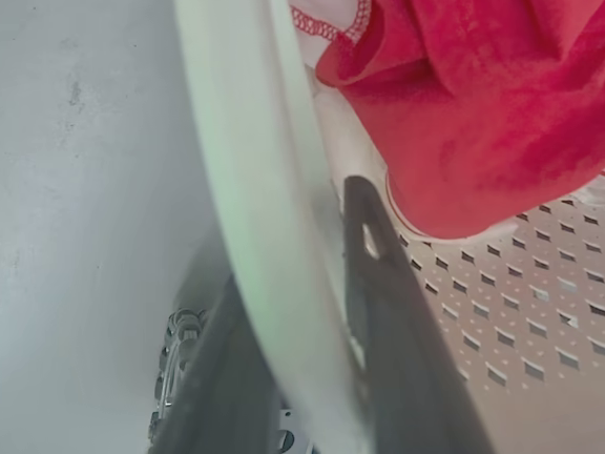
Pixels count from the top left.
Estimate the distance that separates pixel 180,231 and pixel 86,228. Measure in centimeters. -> approximately 8.0 centimeters
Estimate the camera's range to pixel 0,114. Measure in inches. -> approximately 16.6 inches
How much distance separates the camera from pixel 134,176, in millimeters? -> approximately 467 millimeters
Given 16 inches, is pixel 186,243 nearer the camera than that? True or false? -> false
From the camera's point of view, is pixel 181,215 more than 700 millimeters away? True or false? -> false
